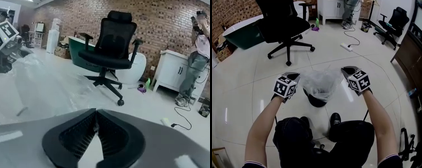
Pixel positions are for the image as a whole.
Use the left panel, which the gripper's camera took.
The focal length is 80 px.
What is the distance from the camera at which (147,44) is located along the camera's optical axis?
1.683 m

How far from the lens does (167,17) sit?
1317mm

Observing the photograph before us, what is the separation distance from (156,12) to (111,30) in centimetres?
144.1

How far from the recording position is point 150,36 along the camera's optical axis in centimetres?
160.2

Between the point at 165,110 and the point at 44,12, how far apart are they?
5.692 meters

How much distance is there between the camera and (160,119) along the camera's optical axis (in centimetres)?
79.1

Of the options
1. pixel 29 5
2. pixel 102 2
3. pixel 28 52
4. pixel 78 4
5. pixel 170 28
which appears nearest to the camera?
pixel 28 52

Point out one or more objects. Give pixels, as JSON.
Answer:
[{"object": "bag", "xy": [26, 89]}]

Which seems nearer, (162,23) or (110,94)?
(110,94)

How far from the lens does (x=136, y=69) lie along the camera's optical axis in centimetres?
144.2

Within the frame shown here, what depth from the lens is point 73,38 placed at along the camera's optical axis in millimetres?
1702

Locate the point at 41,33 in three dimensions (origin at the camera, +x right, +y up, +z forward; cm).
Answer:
(-296.2, 226.1, 285.4)

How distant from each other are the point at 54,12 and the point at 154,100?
457.3cm

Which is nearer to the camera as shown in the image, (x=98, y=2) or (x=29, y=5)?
(x=98, y=2)

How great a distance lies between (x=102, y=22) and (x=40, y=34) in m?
3.813

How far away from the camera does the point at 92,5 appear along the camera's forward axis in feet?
6.044

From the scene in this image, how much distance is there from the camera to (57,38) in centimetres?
249.5

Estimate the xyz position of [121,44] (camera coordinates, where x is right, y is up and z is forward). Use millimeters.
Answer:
(225, 510, 1029)
